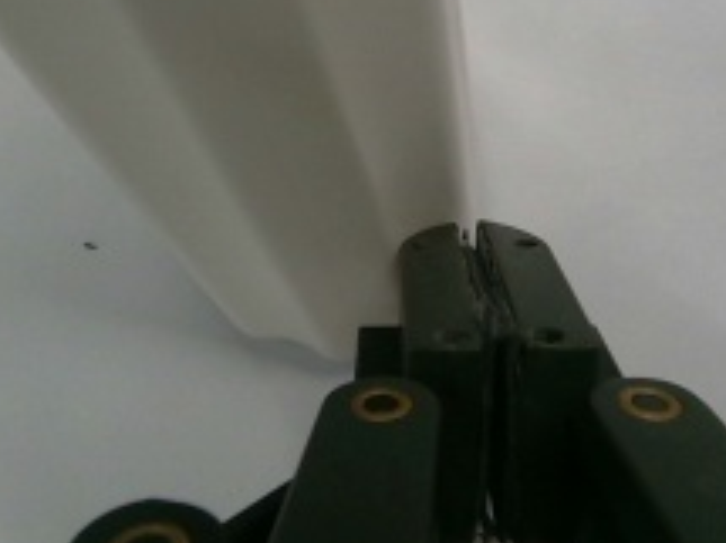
If I'm looking through this camera, how far away is point column 636, row 96 in inches? Answer: 5.2in.
how far away is point column 653, row 45 from the camera in this shot
In inches, please. Answer: 5.4in.
How far away does point column 79, row 460 sit from the point where this was shot in inches? Answer: 4.8in.
How much distance separates the camera from point column 221, row 487 in inches? Answer: 4.5in.
Estimate the distance that separates point column 79, row 460 and point column 535, row 119. In inches, please. Answer: 3.9in.
From the camera, how far is point column 48, row 497 in inches? Answer: 4.7in.
